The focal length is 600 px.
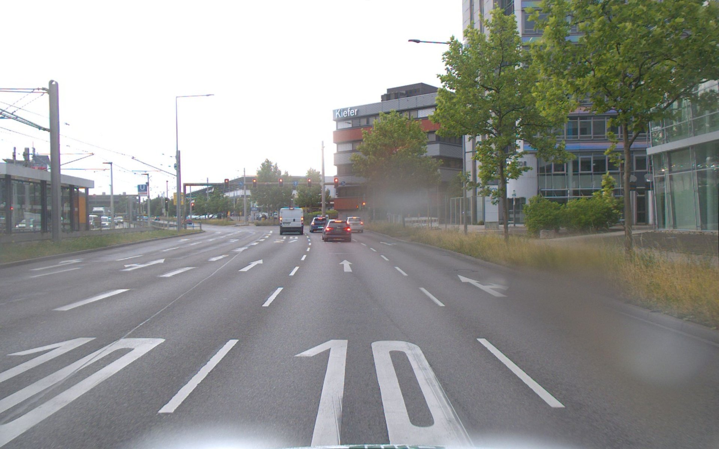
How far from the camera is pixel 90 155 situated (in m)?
54.6

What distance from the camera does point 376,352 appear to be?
727 cm

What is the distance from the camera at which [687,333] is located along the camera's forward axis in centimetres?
867

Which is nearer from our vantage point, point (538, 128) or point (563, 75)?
point (563, 75)

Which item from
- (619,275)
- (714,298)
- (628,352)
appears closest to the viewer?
(628,352)

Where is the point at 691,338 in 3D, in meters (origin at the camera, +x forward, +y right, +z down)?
(8.28, 4.47, 1.54)

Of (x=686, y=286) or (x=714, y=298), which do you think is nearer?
(x=714, y=298)

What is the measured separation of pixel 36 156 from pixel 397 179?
32301 mm

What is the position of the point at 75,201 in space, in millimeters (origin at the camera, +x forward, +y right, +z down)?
(31409, -15072, -975)

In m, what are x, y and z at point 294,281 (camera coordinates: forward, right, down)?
(15.28, -1.79, 1.47)

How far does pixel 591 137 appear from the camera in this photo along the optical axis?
61009 millimetres

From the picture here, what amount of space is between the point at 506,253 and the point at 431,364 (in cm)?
1444

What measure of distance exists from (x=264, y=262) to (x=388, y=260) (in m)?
4.74

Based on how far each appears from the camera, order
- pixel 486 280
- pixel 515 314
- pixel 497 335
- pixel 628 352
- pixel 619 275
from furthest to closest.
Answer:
pixel 486 280 → pixel 619 275 → pixel 515 314 → pixel 497 335 → pixel 628 352

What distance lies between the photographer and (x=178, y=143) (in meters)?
51.7

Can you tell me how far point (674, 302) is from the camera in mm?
10169

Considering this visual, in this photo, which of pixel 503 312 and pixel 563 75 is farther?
pixel 563 75

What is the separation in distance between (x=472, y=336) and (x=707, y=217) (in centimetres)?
2552

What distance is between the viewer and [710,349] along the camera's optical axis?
298 inches

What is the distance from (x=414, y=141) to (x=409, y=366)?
1727 inches

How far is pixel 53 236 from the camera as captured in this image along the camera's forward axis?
28.0 m

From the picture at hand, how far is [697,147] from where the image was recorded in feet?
94.9

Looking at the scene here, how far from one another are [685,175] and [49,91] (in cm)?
3108
